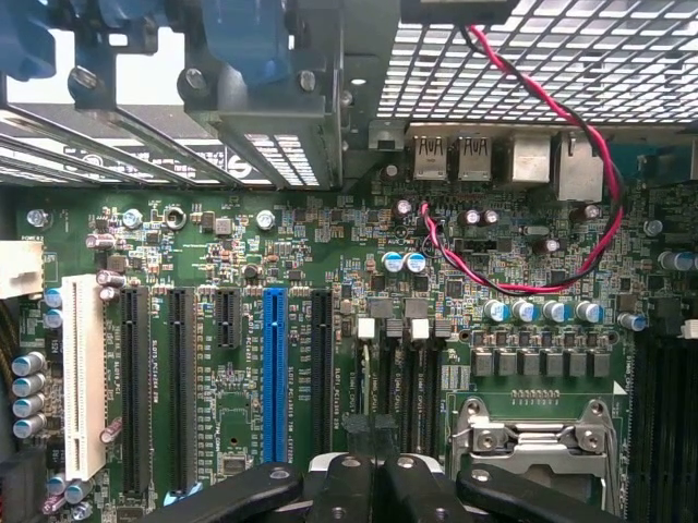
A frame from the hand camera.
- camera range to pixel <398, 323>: 173 mm
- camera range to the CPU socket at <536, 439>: 188 mm
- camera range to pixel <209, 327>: 191 mm
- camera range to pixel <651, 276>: 191 mm
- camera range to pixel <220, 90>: 78 mm
